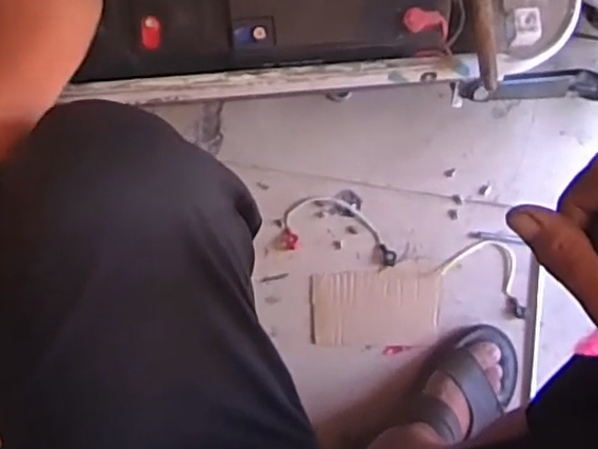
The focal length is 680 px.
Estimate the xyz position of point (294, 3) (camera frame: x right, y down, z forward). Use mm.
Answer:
(-4, -183, 567)

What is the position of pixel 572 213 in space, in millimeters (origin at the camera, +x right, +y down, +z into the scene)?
(131, -5, 321)

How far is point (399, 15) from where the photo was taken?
56.9cm

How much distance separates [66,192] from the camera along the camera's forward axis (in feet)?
1.275

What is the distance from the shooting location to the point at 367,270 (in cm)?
90.0

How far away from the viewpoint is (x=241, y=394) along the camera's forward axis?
1.512 feet

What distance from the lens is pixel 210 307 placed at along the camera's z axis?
1.411 ft

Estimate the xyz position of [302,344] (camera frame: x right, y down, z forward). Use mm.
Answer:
(5, 154, 882)

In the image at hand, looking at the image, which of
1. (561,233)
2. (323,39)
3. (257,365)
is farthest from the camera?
(323,39)

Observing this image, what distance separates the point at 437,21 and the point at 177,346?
1.108 ft

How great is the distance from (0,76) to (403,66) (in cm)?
31.9

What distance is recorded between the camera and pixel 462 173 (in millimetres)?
923

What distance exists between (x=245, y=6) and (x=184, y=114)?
13.20 inches

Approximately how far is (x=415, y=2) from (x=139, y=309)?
0.348 m

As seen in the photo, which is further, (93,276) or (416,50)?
(416,50)

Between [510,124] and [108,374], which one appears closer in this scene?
[108,374]

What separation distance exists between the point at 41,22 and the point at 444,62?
326 millimetres

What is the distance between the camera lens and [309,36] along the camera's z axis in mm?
574

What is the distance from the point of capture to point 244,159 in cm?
88.0

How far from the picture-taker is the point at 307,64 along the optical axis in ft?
1.988

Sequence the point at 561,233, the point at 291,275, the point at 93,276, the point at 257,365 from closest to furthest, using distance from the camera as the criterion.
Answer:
the point at 561,233, the point at 93,276, the point at 257,365, the point at 291,275

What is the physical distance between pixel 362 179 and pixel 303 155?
0.281 ft

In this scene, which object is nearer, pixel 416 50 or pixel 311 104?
pixel 416 50
